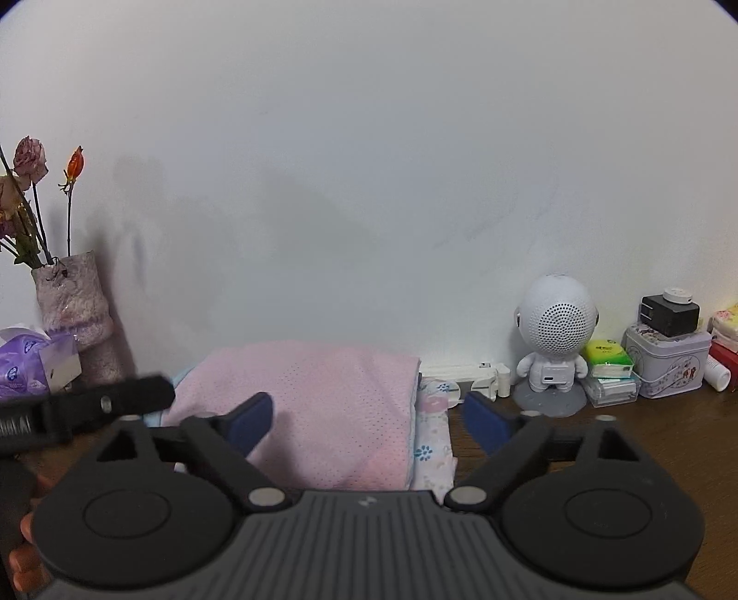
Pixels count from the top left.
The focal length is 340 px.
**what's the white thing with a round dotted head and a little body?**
a robot-shaped speaker, by the look of it

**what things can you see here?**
a vase of flowers, a purple packet, a folded pink cloth, a white astronaut-like figure, a decorated tin, a small black box and some little packages.

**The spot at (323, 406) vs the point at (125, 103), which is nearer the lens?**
The spot at (323, 406).

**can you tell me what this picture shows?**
a black gripper is in front of a brown table by a plain white wall, with a folded pink cloth in the middle, flowers in a vase on the left and small items on the right.

